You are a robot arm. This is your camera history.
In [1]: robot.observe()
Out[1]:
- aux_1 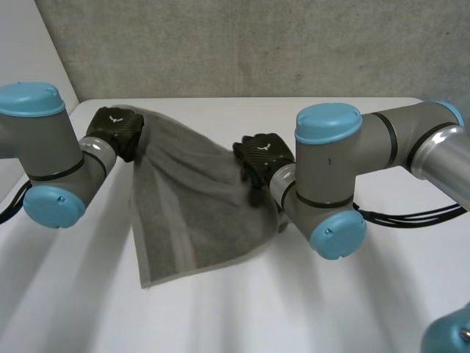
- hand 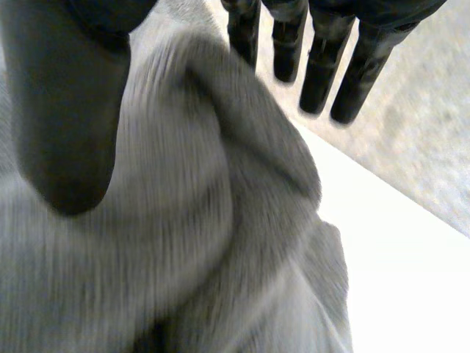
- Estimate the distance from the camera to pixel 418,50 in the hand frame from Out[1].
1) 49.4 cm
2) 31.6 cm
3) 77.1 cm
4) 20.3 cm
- 1)
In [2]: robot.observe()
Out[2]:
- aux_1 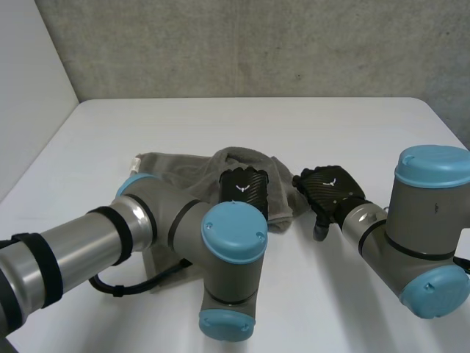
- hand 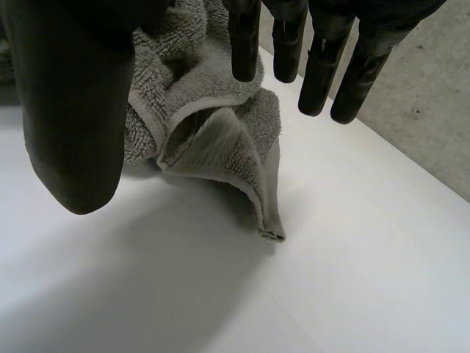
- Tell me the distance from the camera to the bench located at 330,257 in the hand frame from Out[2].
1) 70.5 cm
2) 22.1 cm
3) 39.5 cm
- 2)
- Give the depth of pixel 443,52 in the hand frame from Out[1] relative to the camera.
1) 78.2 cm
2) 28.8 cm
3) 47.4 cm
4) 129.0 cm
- 3)
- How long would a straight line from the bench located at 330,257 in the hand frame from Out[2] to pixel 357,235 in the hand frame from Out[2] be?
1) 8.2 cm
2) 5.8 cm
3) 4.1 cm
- 2)
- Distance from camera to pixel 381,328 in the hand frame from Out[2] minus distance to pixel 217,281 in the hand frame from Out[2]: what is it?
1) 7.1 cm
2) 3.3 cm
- 2)
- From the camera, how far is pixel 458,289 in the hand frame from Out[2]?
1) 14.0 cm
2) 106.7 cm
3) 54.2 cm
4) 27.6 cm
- 4)
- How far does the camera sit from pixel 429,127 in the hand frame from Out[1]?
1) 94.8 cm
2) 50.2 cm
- 2)
